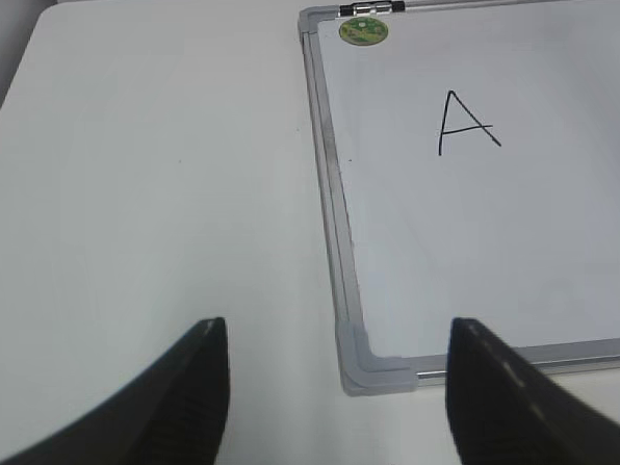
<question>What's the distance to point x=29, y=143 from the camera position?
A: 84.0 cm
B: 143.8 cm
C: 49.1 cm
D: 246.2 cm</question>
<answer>C</answer>
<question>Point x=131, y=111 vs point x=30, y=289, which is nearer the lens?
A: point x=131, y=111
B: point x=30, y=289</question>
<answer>B</answer>
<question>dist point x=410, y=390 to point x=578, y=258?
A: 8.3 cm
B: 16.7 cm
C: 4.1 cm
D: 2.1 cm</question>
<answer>B</answer>
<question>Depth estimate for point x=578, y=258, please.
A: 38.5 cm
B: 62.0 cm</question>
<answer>A</answer>
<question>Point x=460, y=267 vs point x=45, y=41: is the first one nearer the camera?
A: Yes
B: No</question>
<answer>A</answer>
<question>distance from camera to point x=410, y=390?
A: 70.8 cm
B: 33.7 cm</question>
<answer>B</answer>
